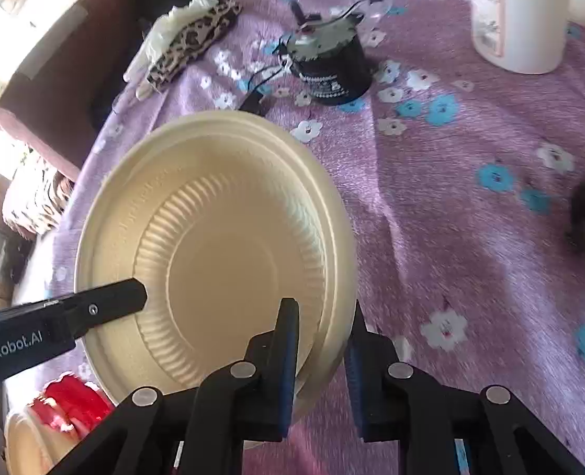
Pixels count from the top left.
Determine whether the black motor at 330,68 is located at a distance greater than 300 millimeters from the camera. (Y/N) N
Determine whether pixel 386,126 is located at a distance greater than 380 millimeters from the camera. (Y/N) N
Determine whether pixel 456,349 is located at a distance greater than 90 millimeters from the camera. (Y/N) Y
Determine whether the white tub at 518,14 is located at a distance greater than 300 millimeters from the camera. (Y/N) N
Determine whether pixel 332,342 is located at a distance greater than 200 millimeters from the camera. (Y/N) N
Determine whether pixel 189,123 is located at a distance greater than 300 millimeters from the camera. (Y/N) N
